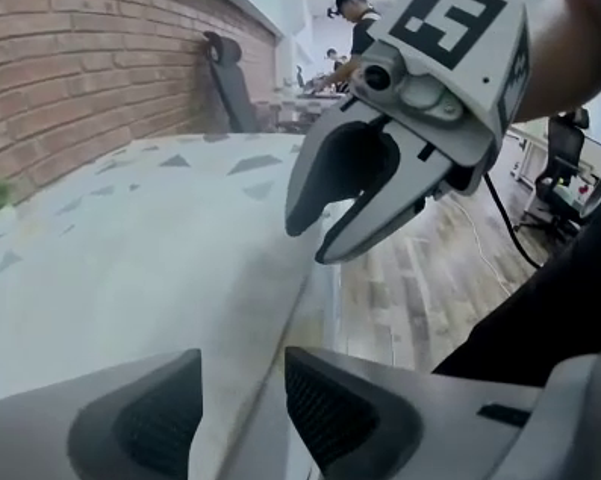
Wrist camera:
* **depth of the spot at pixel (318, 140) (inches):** 6.5
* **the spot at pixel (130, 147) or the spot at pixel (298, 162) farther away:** spot at pixel (130, 147)
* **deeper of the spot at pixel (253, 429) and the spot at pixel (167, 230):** spot at pixel (167, 230)
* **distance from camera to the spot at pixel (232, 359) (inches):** 4.9
